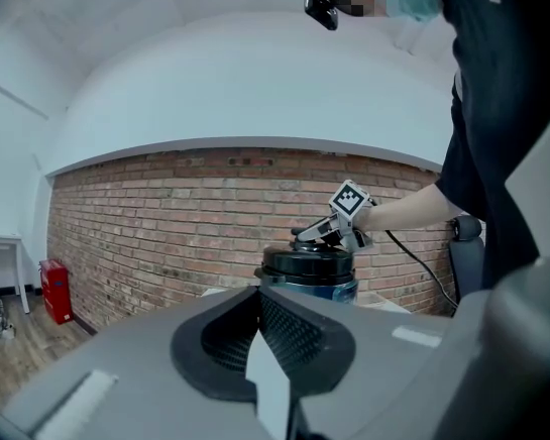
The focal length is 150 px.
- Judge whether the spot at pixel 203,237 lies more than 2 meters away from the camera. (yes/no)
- no
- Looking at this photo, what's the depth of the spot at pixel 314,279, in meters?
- 0.302 meters
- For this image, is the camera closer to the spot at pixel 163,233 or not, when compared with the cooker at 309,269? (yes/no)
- no
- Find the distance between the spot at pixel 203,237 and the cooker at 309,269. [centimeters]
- 54.9 centimeters
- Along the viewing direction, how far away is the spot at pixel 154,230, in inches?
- 26.0 inches
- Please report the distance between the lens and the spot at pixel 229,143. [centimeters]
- 63.5 centimeters
